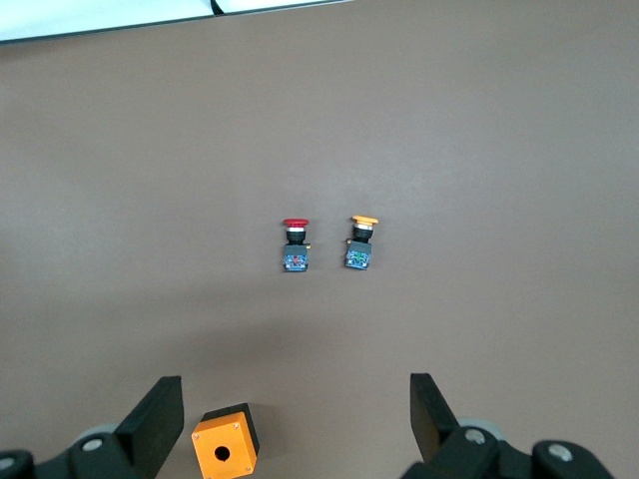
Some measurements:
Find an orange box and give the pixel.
<225, 449>
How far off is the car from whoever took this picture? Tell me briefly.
I can't find the car in this picture.
